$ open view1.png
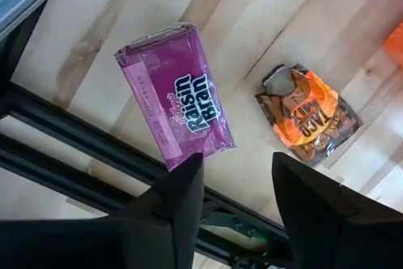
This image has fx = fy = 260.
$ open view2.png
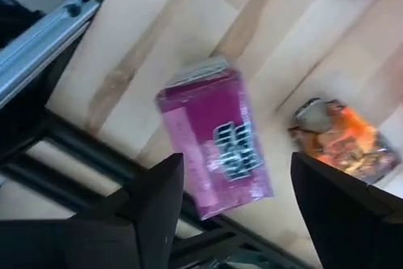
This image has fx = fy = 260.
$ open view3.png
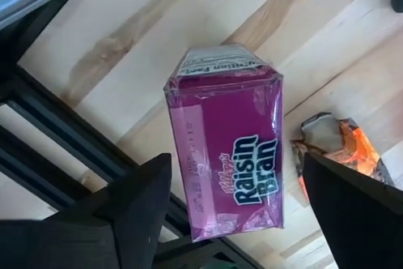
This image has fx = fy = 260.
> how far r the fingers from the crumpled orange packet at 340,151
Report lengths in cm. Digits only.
12.5
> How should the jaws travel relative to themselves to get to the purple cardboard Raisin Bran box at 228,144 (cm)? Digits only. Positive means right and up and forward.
-0.7, +1.4, -0.9
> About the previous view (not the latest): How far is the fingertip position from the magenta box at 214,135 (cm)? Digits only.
2.2
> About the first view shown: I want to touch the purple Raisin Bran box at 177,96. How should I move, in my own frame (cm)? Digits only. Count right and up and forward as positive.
-3.1, +2.1, +3.2
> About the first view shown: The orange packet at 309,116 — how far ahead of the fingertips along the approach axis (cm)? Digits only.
16.6
